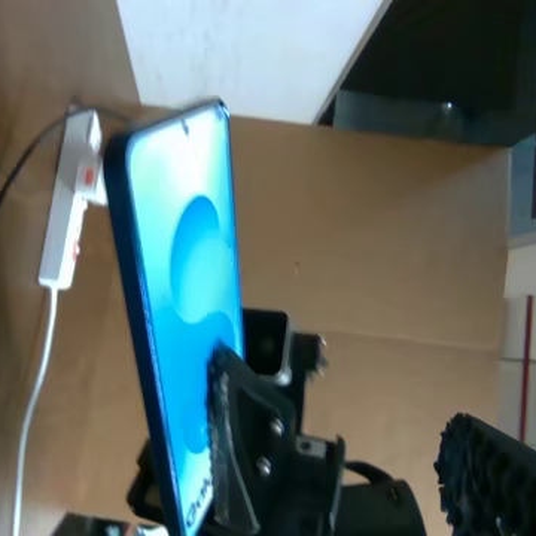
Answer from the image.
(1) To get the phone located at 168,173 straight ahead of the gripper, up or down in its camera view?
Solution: Up.
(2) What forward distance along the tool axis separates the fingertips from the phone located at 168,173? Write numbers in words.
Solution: Seven centimetres.
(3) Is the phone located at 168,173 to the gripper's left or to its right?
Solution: Left.
